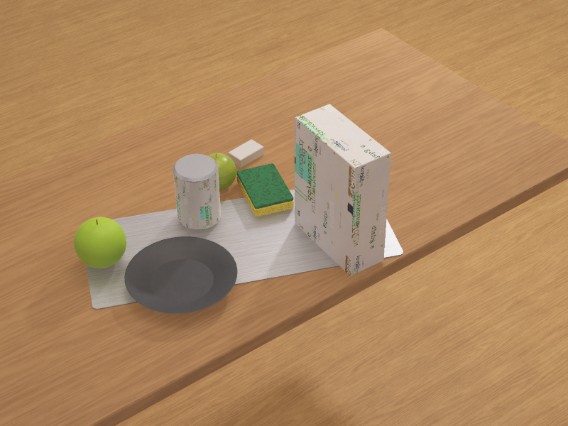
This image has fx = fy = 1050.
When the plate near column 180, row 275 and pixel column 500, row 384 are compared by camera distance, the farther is pixel column 500, row 384.
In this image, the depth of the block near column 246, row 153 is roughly 6.2 feet.
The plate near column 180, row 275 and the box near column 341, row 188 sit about 1.0 feet from each other.
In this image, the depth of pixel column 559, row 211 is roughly 9.4 feet.
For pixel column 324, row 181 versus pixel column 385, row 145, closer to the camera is pixel column 324, row 181.
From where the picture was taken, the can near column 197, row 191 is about 5.6 feet away.
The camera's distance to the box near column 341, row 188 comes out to 5.2 feet.
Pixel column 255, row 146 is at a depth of 6.3 feet.
